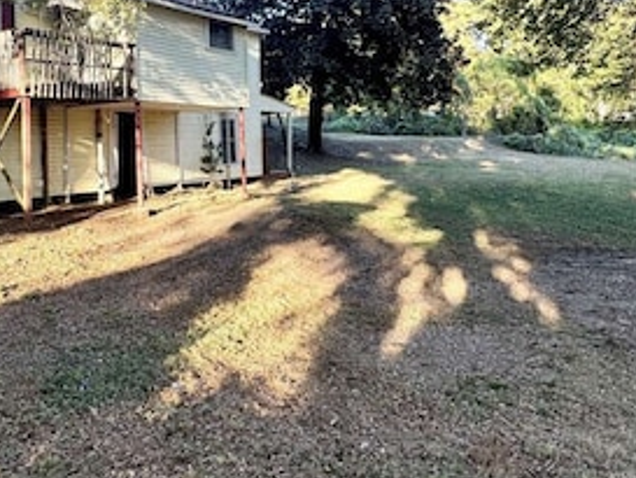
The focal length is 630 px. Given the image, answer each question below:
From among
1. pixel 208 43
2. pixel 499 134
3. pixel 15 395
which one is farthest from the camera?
pixel 499 134

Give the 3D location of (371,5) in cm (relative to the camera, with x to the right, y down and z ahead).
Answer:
(162, -756, 1958)

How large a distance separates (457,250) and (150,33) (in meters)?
9.25

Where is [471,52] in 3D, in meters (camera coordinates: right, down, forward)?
(8.78, -11.14, 36.77)

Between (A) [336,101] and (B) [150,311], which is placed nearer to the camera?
(B) [150,311]

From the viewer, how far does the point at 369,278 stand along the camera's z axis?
8165 mm

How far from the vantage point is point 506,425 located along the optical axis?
173 inches

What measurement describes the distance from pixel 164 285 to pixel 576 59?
25.5ft

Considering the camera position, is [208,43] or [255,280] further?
[208,43]

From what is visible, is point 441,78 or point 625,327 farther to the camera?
point 441,78

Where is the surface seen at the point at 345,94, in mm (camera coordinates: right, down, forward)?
(892, -5421, 22724)

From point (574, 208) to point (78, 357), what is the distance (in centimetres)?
1175

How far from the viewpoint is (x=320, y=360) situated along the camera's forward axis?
5427mm

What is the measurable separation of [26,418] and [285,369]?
1.98 m

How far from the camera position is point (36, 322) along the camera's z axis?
5839mm

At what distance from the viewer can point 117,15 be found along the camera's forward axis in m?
8.65

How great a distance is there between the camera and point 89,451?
368cm

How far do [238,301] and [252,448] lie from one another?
3095 millimetres

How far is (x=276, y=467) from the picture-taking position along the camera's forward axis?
368cm

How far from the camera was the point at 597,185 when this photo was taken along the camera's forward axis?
697 inches

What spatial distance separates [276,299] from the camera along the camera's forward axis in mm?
7021

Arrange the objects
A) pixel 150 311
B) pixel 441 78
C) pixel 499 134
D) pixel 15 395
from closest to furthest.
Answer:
1. pixel 15 395
2. pixel 150 311
3. pixel 441 78
4. pixel 499 134

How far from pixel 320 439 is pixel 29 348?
271 centimetres
